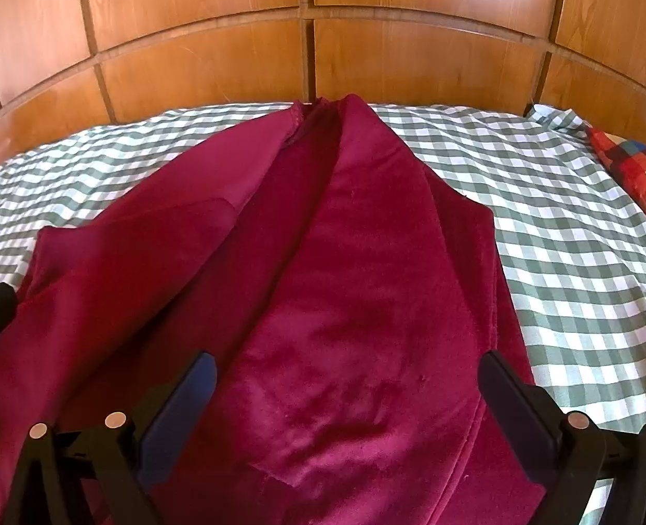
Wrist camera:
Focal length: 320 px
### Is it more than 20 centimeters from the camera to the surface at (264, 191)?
yep

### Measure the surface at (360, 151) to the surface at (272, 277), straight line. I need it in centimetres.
12.4 centimeters

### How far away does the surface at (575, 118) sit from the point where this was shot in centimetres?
36.7 centimeters

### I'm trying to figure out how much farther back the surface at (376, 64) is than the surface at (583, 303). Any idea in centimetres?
22.8 centimeters

